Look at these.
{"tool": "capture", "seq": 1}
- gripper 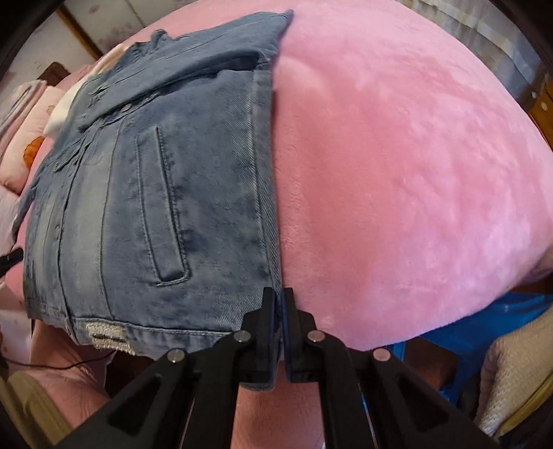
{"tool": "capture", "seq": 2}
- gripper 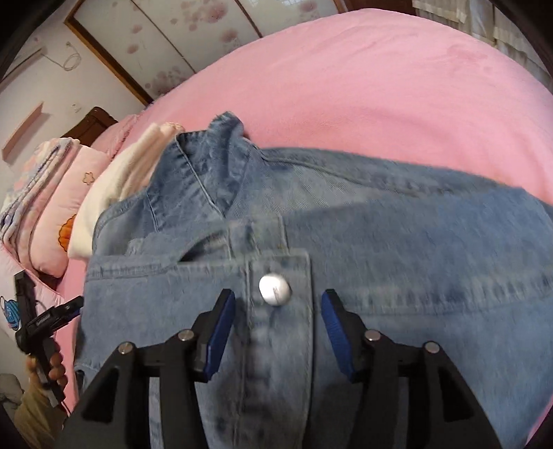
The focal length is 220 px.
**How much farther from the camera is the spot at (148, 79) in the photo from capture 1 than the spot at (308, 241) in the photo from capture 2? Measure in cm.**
6.8 cm

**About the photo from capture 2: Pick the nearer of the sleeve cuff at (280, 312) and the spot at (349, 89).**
the sleeve cuff at (280, 312)

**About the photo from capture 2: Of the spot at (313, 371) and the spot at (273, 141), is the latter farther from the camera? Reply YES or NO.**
YES

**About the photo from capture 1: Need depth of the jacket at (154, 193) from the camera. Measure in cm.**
13.2 cm

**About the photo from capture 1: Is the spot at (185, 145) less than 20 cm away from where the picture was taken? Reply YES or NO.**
YES

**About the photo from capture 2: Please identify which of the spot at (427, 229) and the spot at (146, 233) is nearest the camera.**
the spot at (427, 229)

